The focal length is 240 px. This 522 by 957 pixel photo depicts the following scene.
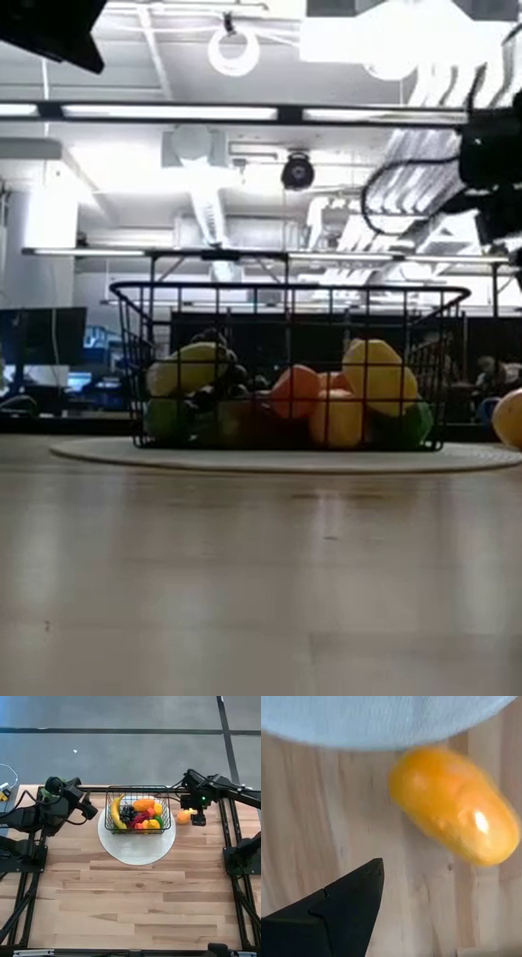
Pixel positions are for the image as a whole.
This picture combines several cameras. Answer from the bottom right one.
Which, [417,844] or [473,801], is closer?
[473,801]

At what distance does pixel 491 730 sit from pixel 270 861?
0.218 m

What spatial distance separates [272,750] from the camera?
0.195 metres

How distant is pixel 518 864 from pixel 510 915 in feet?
0.190

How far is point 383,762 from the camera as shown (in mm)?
194

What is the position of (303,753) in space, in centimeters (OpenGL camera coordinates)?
(-6.7, 5.6, -19.5)

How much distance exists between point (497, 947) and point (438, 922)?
3.01 inches

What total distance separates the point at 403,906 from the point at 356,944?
0.511 ft

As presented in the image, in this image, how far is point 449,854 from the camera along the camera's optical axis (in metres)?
0.213

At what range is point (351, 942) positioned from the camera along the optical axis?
2.95 inches

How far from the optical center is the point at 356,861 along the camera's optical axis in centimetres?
21.7

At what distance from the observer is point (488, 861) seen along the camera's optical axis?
16.3 centimetres

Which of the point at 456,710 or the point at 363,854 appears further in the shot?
the point at 363,854

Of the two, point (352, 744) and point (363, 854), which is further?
point (363, 854)

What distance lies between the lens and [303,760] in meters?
0.197

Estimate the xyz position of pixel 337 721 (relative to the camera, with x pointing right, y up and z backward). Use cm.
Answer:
(-4.0, 8.0, -18.8)

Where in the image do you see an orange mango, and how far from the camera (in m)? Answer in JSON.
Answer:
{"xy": [454, 804], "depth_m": 0.145}

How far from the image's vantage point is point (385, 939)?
238 millimetres
